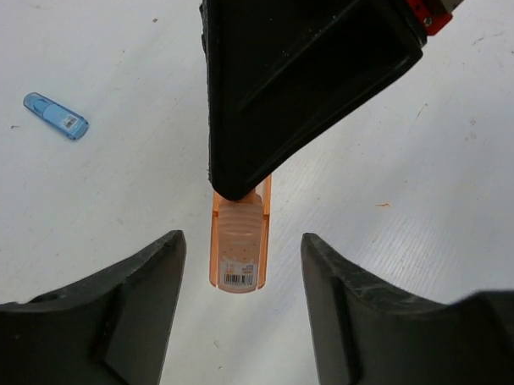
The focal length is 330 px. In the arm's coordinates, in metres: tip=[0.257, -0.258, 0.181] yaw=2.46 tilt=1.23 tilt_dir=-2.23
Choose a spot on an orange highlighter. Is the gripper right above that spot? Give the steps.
Orange highlighter: at (240, 222)
Spot straight below the gripper: (241, 240)
Offset right in the image: about 0.000 m
Offset up in the image: about 0.004 m
Image right, in the arm's axes = (cos(yaw), sin(yaw)) = (cos(2.46), sin(2.46)) = (-0.777, 0.630)
Image up, in the arm's axes = (-sin(yaw), cos(yaw)) = (-0.630, -0.777)
Move = offset right * image right + offset up * image up = 0.000 * (-0.777, 0.630) + 0.004 * (-0.630, -0.777) = (-0.003, -0.003) m
Target = tip + move = (0.257, -0.258) + (-0.003, -0.003) = (0.254, -0.261) m
Distance to move = sqrt((-0.003)^2 + (-0.003)^2) = 0.004 m
Lined up (within 0.02 m)? 0.004 < 0.02, so yes
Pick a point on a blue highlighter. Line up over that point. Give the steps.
Blue highlighter: at (58, 115)
Spot straight below the gripper: (241, 240)
Offset right in the image: about -0.220 m
Offset up in the image: about 0.174 m
Image right, in the arm's axes = (cos(yaw), sin(yaw)) = (cos(2.46), sin(2.46)) = (-0.777, 0.630)
Image up, in the arm's axes = (-sin(yaw), cos(yaw)) = (-0.630, -0.777)
Move = offset right * image right + offset up * image up = -0.220 * (-0.777, 0.630) + 0.174 * (-0.630, -0.777) = (0.061, -0.274) m
Target = tip + move = (0.257, -0.258) + (0.061, -0.274) = (0.318, -0.532) m
Distance to move = sqrt(0.061^2 + (-0.274)^2) = 0.281 m
Lined up already (within 0.02 m)? 0.281 >= 0.02, so no
